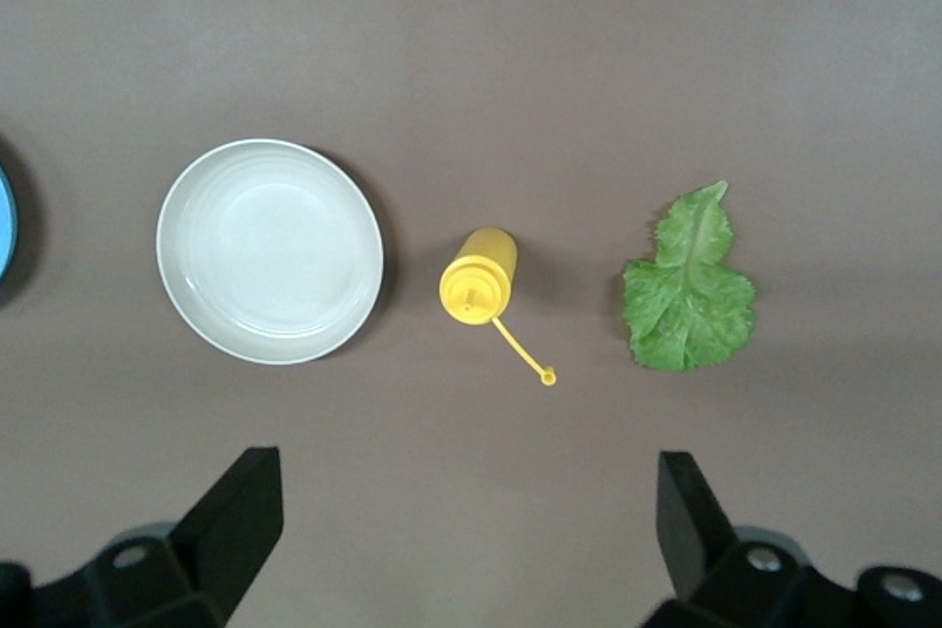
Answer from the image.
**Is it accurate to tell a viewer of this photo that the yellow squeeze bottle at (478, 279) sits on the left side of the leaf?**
Yes.

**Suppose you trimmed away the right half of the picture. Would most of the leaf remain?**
No.

